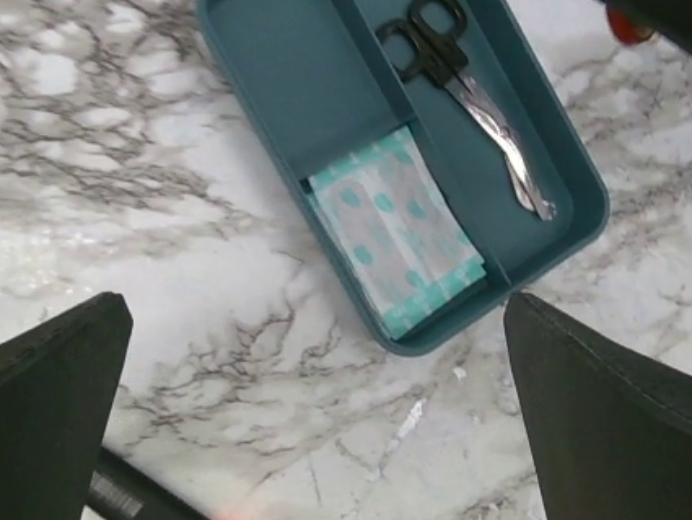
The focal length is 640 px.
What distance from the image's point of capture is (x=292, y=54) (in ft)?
1.109

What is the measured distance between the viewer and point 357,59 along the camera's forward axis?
1.142 feet

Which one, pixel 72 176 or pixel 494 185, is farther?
pixel 494 185

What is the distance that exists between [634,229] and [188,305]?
0.269 metres

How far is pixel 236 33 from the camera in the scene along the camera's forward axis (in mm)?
331

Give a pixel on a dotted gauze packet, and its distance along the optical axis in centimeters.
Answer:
(398, 227), 34.8 centimeters

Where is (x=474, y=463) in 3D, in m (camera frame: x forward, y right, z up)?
(0.360, 0.071, -0.113)

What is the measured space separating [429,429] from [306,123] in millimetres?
179

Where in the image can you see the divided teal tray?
(292, 39)

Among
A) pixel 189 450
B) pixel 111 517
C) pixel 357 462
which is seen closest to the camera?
pixel 111 517

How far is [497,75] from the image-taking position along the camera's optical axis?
0.369 m

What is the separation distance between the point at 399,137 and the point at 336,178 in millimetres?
43

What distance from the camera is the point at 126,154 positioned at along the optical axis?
1.039 ft

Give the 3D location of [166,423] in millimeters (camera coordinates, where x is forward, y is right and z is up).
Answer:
(319, -89, -80)

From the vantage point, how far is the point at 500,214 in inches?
14.45

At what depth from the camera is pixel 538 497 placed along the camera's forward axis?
1.213 feet

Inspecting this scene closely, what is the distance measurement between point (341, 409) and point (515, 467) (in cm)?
10.9

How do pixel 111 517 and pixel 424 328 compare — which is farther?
pixel 424 328

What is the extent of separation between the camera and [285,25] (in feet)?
1.107
